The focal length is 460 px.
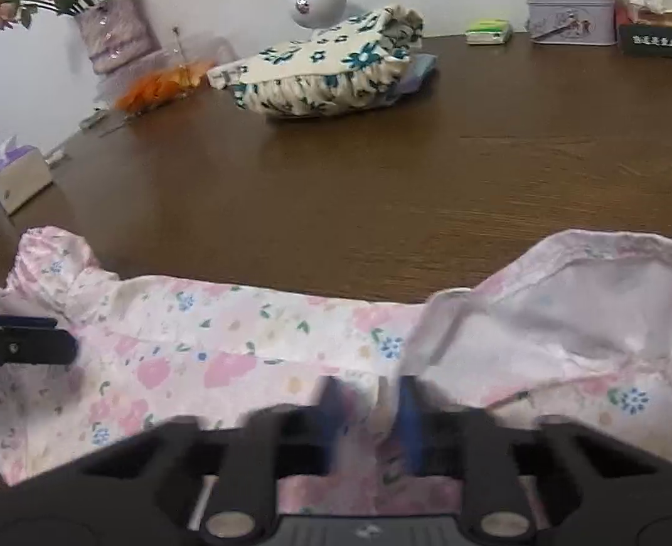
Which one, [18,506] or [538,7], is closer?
[18,506]

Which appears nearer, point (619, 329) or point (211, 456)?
point (211, 456)

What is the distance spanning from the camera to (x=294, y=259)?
0.276 meters

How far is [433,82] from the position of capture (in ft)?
1.444

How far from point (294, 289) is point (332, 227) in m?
0.056

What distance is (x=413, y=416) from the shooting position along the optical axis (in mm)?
102

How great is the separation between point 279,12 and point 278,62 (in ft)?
1.254

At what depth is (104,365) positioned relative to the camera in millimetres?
237

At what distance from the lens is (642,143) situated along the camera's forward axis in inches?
10.37

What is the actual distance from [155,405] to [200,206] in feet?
0.709

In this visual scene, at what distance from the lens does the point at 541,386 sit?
0.133m

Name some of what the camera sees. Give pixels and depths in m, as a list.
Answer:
- open neckline [608, 300]: 0.124 m

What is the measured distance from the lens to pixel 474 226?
9.76 inches

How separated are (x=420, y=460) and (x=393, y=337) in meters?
0.086

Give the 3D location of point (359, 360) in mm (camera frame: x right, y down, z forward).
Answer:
(9, 33, 173)

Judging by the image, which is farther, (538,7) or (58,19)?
(58,19)

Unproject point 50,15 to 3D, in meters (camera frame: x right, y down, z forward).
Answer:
(-0.814, -0.717, 0.983)

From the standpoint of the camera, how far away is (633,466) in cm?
6.5
